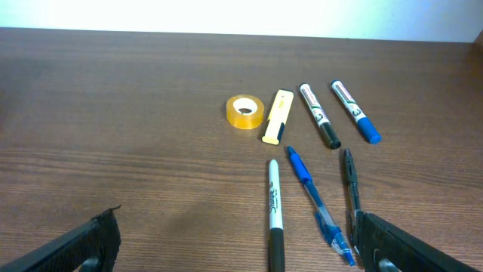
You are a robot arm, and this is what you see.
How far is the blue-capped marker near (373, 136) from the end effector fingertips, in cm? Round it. About 29 cm
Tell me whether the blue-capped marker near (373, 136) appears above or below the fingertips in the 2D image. Above
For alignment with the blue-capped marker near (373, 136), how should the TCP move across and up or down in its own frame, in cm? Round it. Right 17 cm and down 6 cm
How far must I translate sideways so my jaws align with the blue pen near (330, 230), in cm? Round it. Right 9 cm
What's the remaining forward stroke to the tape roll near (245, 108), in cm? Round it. About 27 cm
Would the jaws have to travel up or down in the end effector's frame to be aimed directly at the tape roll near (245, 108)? Down
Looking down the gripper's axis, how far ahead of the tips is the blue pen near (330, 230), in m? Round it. About 0.10 m
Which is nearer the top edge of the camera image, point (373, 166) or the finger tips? Point (373, 166)
